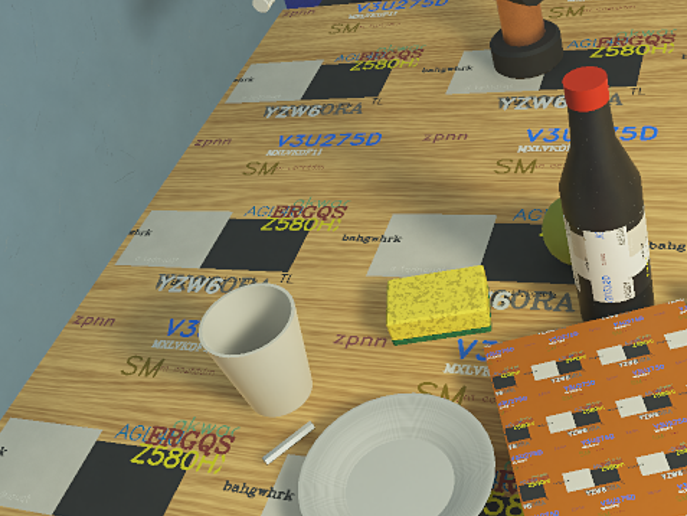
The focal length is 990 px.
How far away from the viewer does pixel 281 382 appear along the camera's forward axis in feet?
2.681

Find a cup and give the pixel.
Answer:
(249, 327)

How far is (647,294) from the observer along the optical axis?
2.604 feet

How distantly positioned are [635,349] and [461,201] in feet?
0.941

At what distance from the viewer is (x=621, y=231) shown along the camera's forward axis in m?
0.738

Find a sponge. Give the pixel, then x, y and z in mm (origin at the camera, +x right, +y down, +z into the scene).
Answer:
[438,306], at (81, 41, 851)

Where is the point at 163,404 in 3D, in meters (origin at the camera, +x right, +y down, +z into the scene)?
(-0.162, 0.132, 0.897)

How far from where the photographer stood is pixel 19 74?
37.27 inches

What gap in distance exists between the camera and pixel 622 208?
72.5 cm

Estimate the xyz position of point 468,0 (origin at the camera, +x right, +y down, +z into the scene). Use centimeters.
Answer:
(16.3, -33.5, 128.8)

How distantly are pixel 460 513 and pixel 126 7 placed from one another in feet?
2.220

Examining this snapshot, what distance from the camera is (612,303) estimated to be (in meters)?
0.787

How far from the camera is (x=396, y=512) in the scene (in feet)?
2.432

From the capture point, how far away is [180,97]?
46.99 inches

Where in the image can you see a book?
(640, 466)
